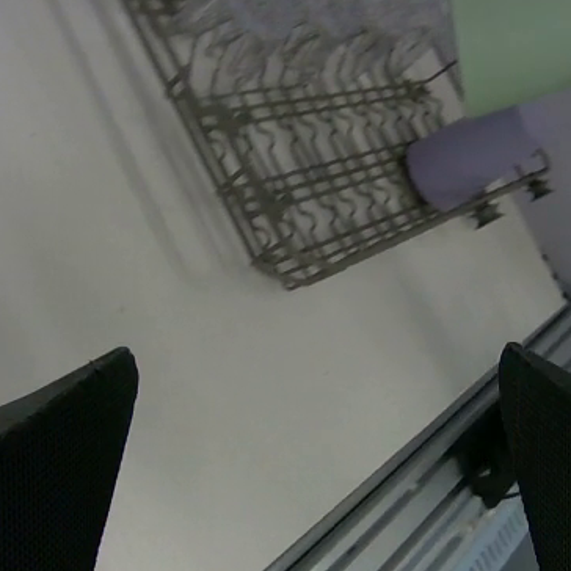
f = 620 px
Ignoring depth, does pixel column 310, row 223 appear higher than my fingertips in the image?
Yes.
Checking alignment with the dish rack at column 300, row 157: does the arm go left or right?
I'm going with left.
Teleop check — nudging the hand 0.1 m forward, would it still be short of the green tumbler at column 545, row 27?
Yes.
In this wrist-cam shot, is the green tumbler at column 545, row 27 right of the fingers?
Yes.
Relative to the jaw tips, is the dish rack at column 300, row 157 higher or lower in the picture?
In the picture, the dish rack at column 300, row 157 appears higher than the jaw tips.
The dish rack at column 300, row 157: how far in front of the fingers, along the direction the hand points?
Approximately 37.7 cm.
